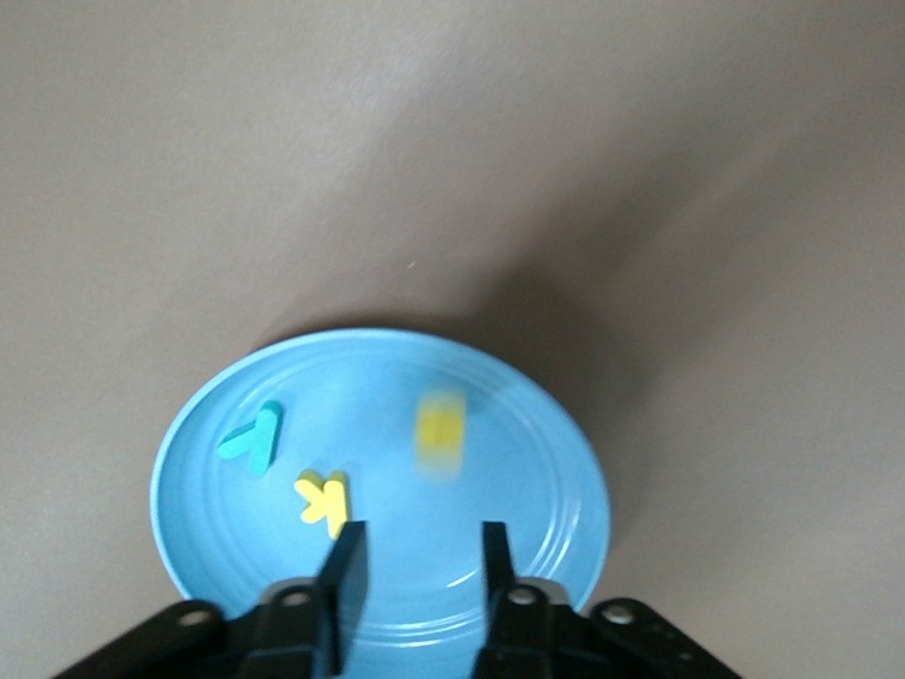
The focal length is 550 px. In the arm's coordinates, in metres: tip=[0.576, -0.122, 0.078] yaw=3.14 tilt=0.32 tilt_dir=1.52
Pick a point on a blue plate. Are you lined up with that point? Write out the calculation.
Blue plate: pixel (413, 432)
Where the gripper would land: (434, 419)
Gap right in the picture ≈ -0.009 m
Gap up in the picture ≈ -0.006 m
Picture right, in the arm's axes = (cos(yaw), sin(yaw)) = (cos(3.14), sin(3.14)) = (-1.000, 0.002)
Picture up, in the arm's axes = (-sin(yaw), cos(yaw)) = (-0.002, -1.000)
Move = gap right · picture right + gap up · picture up = -0.009 · (-1.000, 0.002) + (-0.006) · (-0.002, -1.000) = (0.009, 0.006) m
Goal = tip + move = (0.576, -0.122) + (0.009, 0.006) = (0.585, -0.116) m
Distance to move = √(0.009² + 0.006²) = 0.011 m
Lined up (within 0.02 m)? 0.011 < 0.02, so yes
